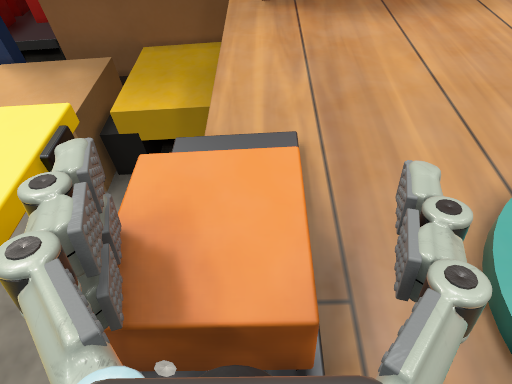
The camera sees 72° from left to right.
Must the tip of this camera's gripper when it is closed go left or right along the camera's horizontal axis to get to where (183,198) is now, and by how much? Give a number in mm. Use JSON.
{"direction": "left", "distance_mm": 34}

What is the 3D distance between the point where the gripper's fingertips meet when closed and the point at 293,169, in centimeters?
4.1

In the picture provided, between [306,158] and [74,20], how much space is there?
1764mm

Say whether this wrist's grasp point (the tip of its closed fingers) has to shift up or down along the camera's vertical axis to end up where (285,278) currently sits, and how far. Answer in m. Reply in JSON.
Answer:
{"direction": "down", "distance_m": 0.038}

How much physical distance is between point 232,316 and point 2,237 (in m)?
0.12

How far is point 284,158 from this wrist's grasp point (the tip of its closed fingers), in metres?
0.05

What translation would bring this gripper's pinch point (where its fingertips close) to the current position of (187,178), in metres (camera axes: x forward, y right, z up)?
(0.036, -0.034, 0.003)

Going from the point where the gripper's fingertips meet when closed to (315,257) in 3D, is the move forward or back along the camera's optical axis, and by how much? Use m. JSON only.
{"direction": "forward", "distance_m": 0.070}

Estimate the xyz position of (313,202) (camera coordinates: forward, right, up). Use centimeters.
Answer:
(24.6, 4.0, -0.7)

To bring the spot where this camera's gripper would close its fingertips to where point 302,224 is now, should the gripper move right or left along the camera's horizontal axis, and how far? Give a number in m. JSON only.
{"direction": "right", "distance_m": 0.022}

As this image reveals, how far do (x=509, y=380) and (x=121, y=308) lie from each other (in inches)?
6.85

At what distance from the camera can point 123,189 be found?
4.891ft

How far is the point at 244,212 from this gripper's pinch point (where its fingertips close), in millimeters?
22

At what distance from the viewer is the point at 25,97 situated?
4.539ft

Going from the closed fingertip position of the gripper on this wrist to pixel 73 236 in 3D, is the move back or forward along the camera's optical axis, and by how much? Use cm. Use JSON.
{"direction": "back", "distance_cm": 5.4}

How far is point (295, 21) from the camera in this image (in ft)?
1.54

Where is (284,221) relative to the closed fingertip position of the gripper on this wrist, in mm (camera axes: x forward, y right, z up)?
(12, 14, -17)

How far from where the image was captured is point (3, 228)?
0.16m

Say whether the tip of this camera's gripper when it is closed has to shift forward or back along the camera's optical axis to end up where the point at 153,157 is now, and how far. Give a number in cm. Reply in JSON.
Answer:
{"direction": "forward", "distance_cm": 4.9}

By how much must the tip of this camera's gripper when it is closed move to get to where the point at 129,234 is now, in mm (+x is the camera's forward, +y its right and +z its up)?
(13, -56, -23)
